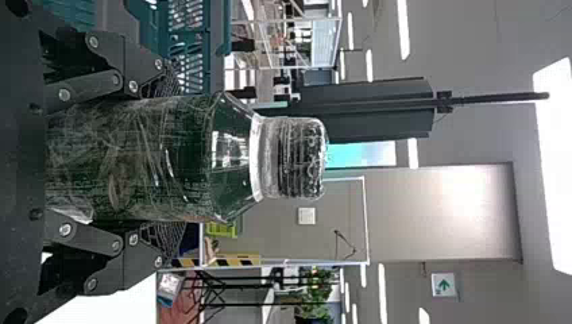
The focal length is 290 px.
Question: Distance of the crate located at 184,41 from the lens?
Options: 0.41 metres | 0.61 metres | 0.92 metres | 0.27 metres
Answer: 0.61 metres

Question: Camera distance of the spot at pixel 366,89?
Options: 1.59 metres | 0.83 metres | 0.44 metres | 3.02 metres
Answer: 1.59 metres

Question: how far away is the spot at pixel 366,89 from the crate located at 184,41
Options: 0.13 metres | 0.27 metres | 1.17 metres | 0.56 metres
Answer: 1.17 metres

